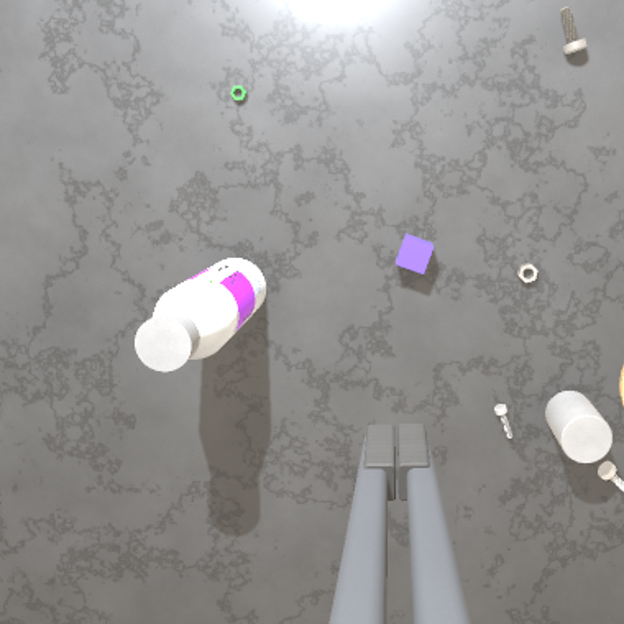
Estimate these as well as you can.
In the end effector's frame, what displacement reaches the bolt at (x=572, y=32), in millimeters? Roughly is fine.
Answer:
125 to the right, 163 up, 258 forward
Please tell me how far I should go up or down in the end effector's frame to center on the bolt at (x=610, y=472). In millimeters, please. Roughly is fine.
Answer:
164 down
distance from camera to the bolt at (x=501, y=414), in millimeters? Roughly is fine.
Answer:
434
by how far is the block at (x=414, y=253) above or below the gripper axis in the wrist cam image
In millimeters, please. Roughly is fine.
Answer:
9 up
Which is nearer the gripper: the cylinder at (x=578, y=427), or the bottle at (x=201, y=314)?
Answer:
bottle
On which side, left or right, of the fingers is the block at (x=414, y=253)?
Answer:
right
